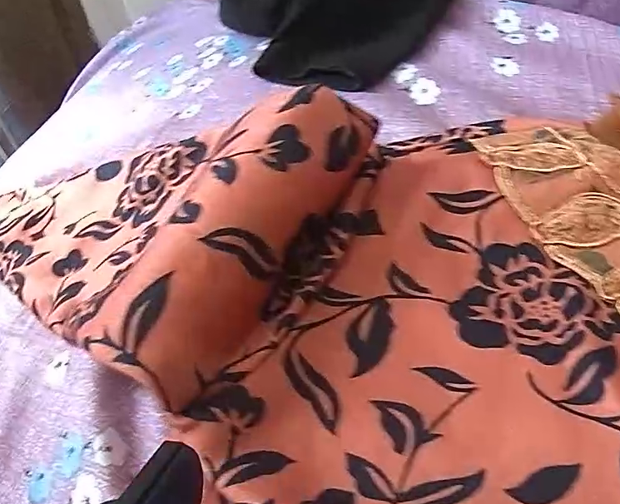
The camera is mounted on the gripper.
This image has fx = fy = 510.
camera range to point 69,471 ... 0.196 m.
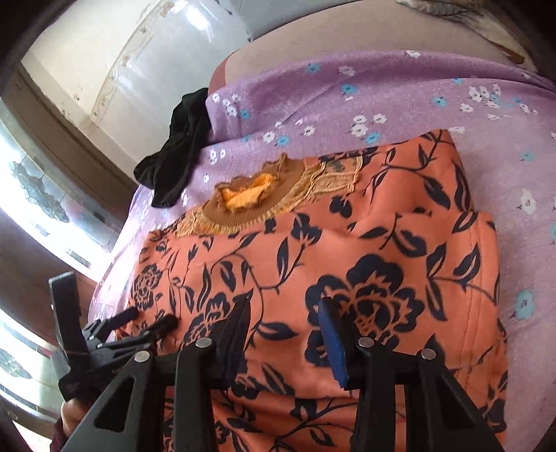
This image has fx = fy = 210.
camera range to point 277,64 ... 0.281 m.
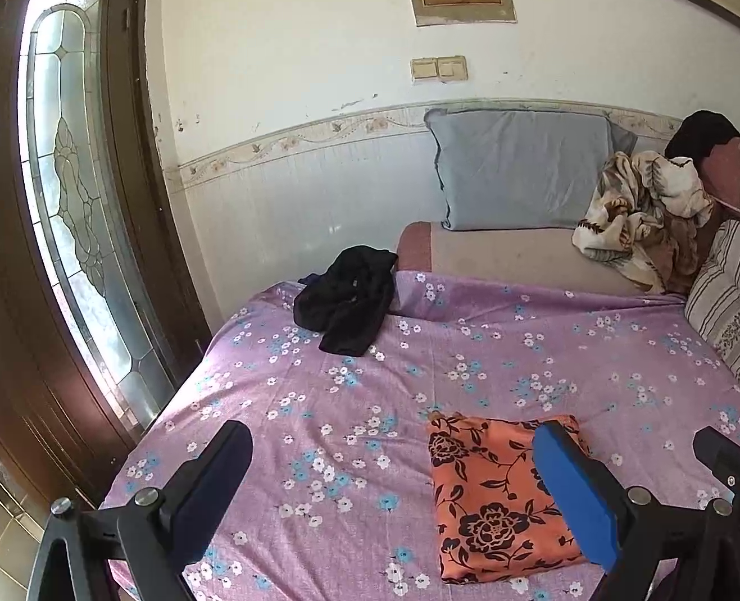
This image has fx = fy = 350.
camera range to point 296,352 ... 0.842 m.
